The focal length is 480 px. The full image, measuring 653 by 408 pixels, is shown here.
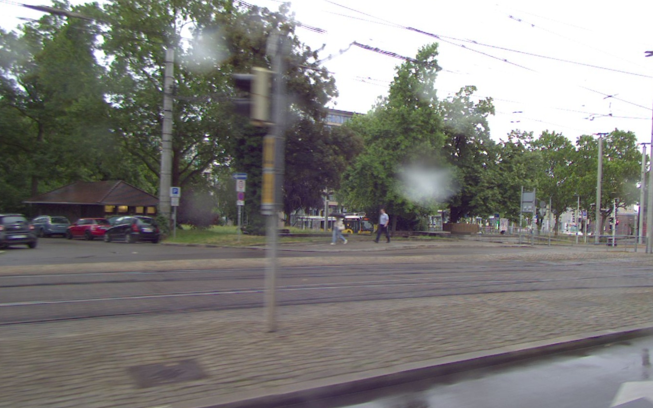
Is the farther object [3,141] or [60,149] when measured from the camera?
[3,141]

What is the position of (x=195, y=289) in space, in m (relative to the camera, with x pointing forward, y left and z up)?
(7.81, 2.13, -1.34)

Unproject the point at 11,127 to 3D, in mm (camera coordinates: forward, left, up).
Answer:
(43352, 27918, 6508)

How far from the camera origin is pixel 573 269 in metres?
13.2

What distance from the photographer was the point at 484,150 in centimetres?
4869

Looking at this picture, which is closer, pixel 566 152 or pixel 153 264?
pixel 153 264

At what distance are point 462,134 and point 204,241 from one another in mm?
29499

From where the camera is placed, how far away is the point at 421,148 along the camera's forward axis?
105 ft

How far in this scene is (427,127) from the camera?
34517mm

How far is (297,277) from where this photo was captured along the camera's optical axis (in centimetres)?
968

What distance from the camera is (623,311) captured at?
659cm

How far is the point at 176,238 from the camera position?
24.4m

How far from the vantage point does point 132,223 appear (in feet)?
88.5

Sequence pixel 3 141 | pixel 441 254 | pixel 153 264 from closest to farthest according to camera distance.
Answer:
pixel 153 264 < pixel 441 254 < pixel 3 141

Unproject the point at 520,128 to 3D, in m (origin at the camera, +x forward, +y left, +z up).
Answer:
(49.20, -20.20, 7.55)

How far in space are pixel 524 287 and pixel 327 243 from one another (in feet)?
48.7

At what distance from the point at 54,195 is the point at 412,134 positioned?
29.0 meters

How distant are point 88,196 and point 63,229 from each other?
4.36 m

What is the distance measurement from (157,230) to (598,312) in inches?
1016

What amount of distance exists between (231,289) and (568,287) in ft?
20.8

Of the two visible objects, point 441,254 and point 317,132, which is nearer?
point 441,254

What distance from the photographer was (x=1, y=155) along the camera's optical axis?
141 ft

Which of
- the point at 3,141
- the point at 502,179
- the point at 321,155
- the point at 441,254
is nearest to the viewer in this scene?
the point at 441,254
